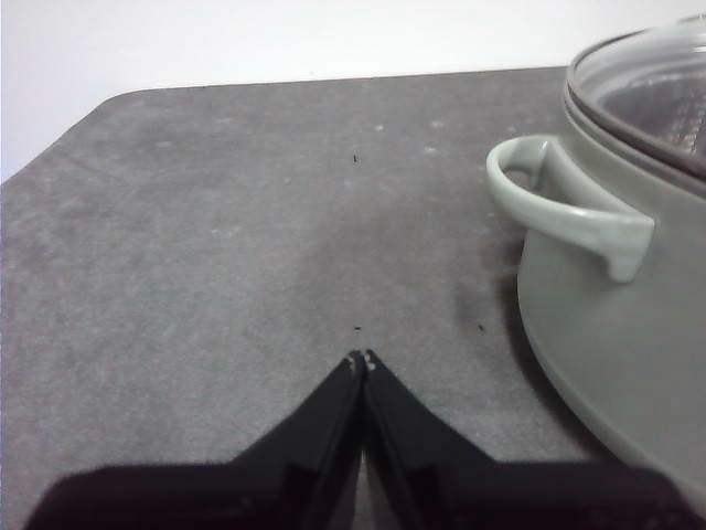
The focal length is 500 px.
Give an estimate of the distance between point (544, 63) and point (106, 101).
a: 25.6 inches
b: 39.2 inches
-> a: 25.6 inches
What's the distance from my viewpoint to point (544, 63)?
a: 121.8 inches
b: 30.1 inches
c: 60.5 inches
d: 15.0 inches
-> b: 30.1 inches
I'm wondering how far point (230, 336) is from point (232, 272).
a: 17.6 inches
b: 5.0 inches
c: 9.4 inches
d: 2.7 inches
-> d: 2.7 inches
